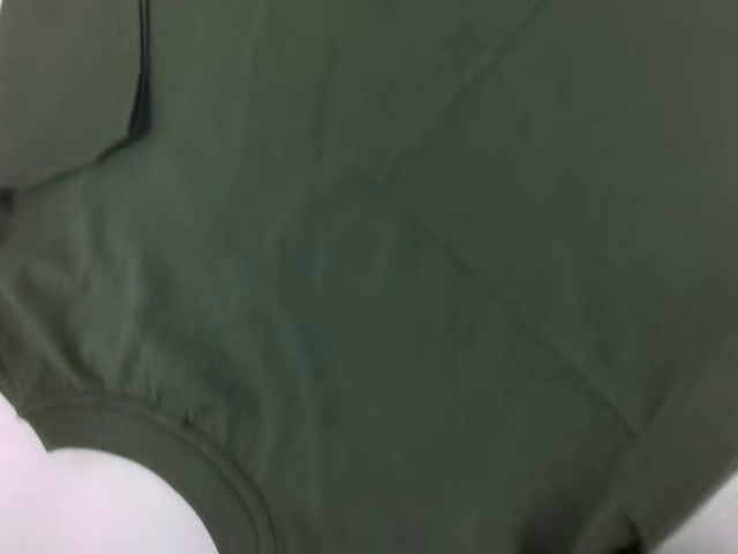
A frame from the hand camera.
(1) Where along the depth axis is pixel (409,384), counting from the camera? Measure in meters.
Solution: 0.239 m
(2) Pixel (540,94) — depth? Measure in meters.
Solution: 0.225 m
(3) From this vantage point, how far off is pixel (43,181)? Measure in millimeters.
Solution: 390 mm
